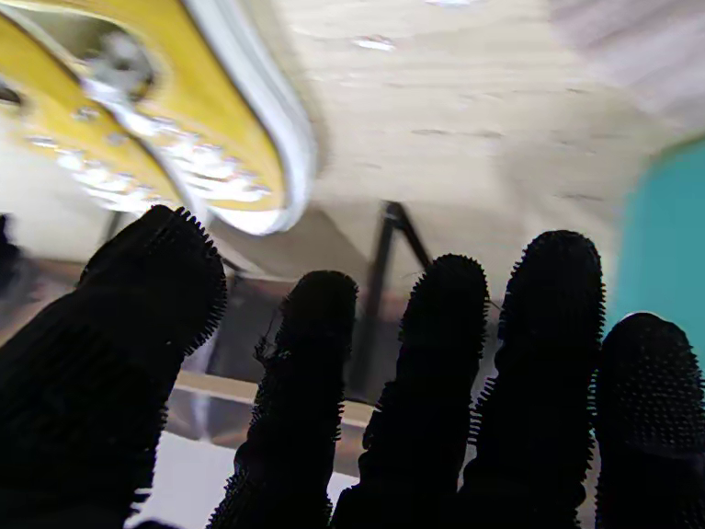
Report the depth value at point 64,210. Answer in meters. 0.60 meters
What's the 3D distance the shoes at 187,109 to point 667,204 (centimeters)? 23 centimeters
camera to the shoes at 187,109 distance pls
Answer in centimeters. 23 centimeters
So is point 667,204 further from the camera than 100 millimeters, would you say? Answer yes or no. Yes
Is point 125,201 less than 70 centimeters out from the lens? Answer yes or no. Yes
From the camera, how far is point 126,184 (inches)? 13 inches
